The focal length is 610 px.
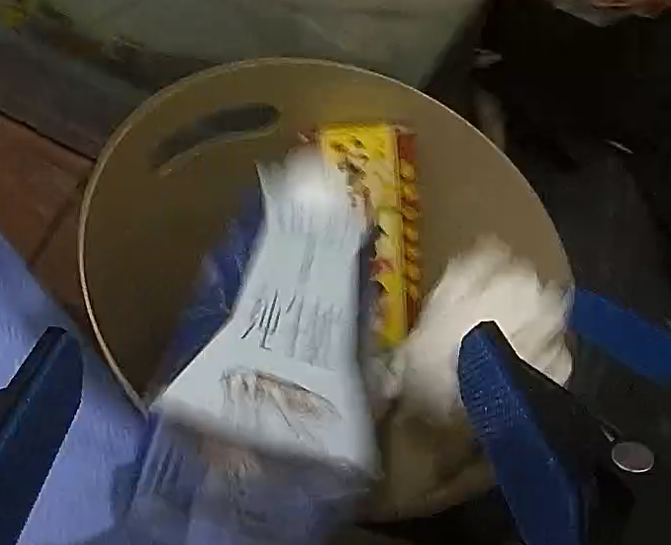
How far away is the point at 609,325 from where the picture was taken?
0.206 m

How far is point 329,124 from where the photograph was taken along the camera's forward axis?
29.4cm

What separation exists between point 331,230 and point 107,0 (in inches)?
7.69

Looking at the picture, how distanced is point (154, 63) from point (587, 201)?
436 mm

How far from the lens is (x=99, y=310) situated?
0.193 m

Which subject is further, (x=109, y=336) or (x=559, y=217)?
(x=559, y=217)

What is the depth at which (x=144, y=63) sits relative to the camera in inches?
12.77

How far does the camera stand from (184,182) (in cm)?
27.2

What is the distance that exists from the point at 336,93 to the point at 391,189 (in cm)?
5.4

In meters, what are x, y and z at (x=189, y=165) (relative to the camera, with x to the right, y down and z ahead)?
(-0.066, -0.048, 0.270)

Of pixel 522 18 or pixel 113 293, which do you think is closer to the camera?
pixel 113 293

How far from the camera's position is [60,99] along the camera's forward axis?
382 millimetres

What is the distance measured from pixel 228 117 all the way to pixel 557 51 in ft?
1.745

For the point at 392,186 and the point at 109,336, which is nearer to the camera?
the point at 109,336

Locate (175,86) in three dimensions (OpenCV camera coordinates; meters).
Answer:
(-0.065, -0.075, 0.235)

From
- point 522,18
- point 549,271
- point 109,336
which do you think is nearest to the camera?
point 109,336

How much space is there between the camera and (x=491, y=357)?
0.110m

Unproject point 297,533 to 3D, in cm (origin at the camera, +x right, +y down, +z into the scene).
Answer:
(-0.9, 7.2, 15.7)

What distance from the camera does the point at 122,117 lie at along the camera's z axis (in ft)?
1.238

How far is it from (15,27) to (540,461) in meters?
0.382

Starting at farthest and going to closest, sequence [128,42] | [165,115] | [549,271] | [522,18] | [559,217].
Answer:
1. [522,18]
2. [559,217]
3. [128,42]
4. [549,271]
5. [165,115]

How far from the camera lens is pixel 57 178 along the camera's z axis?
430mm

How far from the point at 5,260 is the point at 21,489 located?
12.0 cm
